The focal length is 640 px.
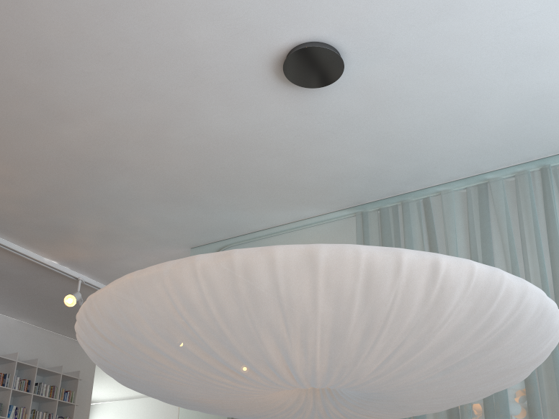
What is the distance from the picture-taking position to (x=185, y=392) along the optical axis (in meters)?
1.84

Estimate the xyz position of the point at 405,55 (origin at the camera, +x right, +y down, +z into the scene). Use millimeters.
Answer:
(486, -593, 2529)

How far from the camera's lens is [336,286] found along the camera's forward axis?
4.49 feet

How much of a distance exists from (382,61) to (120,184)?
158 cm

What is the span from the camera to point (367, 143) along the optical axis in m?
3.05

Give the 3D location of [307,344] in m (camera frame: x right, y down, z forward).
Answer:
(0.07, 0.32, 1.48)

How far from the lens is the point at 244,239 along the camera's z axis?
390 cm

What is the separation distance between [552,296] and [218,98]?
1.71m

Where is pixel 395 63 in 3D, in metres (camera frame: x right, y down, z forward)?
(0.45, -0.57, 2.57)

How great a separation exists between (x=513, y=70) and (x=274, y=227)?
5.53ft

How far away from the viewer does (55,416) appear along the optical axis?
522cm

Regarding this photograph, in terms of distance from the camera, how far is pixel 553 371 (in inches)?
106

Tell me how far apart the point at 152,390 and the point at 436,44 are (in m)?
1.63

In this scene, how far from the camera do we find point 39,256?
13.9ft

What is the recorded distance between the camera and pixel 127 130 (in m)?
2.98

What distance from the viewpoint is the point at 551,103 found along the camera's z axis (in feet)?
9.10

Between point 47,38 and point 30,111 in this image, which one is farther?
point 30,111

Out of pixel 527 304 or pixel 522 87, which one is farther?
pixel 522 87

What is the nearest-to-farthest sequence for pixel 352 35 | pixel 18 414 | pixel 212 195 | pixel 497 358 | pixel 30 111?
pixel 497 358 → pixel 352 35 → pixel 30 111 → pixel 212 195 → pixel 18 414

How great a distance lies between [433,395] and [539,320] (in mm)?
416

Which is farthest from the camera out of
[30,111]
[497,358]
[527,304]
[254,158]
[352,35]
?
[254,158]

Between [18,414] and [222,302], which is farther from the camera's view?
[18,414]

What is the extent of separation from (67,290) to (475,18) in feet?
11.8
